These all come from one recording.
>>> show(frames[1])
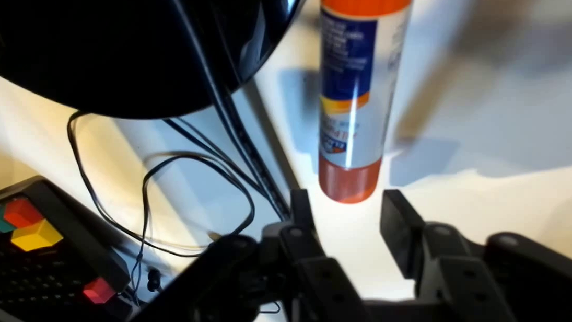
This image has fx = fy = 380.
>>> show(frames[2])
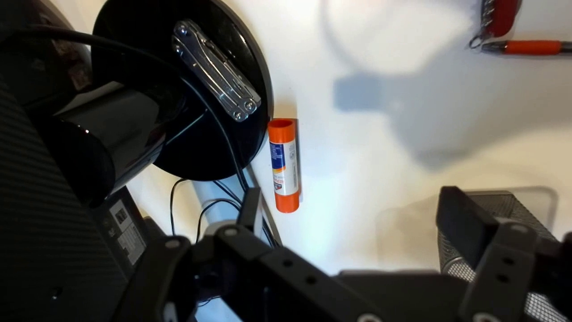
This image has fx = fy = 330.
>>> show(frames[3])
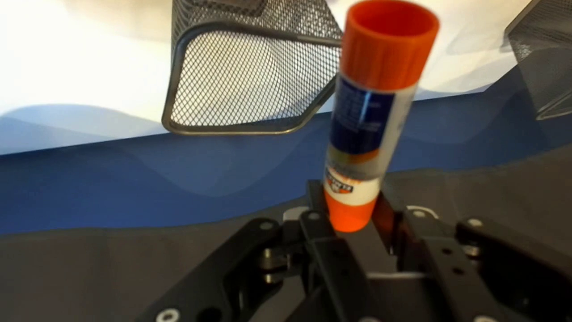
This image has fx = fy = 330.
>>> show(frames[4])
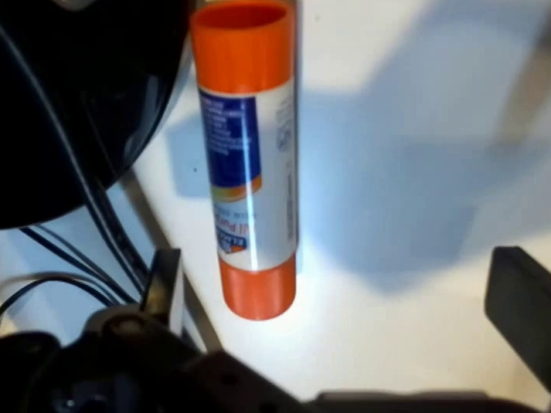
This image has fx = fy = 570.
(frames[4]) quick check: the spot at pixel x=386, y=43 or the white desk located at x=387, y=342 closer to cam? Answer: the spot at pixel x=386, y=43
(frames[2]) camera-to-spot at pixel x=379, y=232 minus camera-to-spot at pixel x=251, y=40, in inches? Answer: about 3.4 inches
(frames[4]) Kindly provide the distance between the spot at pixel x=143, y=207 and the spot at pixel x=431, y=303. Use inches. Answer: about 4.6 inches
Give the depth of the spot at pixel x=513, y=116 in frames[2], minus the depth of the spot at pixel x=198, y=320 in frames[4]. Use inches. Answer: 2.0 inches
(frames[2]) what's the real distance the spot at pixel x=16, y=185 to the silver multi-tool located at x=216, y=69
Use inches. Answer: about 6.7 inches
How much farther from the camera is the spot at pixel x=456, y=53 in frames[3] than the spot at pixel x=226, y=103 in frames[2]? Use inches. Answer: 3.7 inches
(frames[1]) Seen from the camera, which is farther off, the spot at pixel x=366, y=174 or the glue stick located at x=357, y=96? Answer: the spot at pixel x=366, y=174
